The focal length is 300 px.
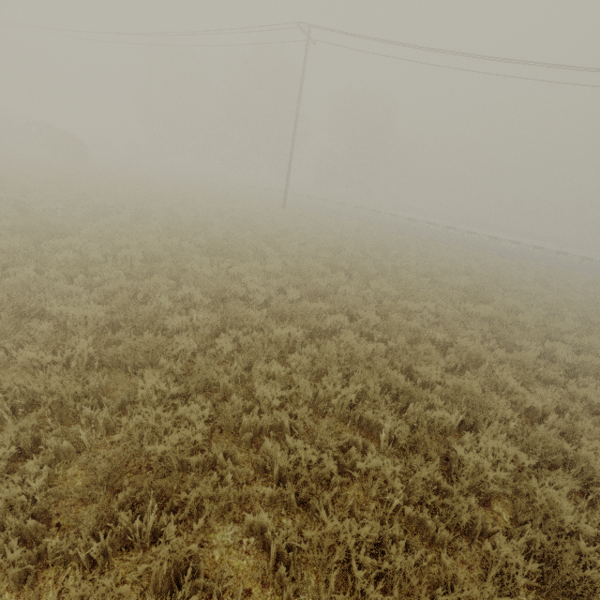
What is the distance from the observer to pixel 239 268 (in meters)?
9.02

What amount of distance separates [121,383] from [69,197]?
13288 millimetres

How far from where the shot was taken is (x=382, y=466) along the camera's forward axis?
3688 mm

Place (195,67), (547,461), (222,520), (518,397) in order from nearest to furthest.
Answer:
(222,520)
(547,461)
(518,397)
(195,67)

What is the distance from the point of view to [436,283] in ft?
40.1

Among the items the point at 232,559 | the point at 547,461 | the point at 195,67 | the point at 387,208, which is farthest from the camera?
the point at 387,208

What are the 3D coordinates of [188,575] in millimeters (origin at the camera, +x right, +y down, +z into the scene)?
(-906, 2245, 2447)

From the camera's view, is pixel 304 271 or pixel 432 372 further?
pixel 304 271

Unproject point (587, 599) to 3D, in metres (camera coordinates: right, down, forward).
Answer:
(2.93, 3.05, 3.06)

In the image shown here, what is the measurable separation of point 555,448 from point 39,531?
21.9ft

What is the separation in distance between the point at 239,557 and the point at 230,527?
1.05 feet

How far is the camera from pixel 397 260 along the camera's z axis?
1549 cm

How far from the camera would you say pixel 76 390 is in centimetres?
389

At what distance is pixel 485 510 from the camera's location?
3.95 m

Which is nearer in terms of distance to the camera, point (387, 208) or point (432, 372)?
point (432, 372)

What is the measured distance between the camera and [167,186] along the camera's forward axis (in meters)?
26.4

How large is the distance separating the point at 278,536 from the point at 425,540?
5.92 ft

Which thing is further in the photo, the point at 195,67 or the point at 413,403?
the point at 195,67

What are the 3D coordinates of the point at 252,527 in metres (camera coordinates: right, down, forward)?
(-0.50, 2.39, 3.16)

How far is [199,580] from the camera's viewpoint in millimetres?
2605
